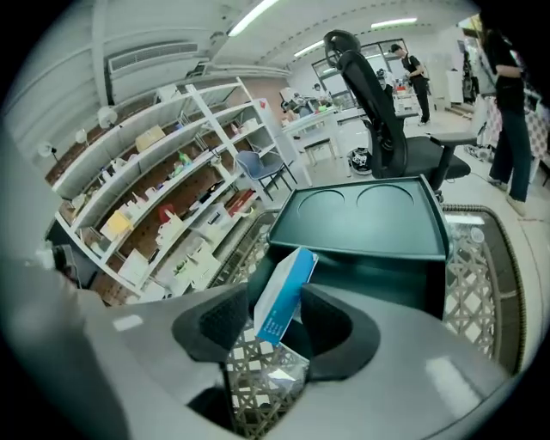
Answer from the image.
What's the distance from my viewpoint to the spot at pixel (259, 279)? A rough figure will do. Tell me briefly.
19 cm.

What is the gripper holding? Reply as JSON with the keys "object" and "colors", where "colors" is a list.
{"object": "small box", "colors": ["blue", "white"]}

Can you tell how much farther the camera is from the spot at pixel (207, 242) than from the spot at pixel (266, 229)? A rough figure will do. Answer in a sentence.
The spot at pixel (207, 242) is 111 cm farther back.

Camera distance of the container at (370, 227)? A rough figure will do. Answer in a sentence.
It's about 14 cm away.

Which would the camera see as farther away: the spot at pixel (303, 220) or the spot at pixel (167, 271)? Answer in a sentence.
It's the spot at pixel (167, 271).

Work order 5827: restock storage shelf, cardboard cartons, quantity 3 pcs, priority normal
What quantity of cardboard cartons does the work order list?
3 pcs

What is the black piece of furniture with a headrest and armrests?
An office chair

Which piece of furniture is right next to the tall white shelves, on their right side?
A blue-grey chair

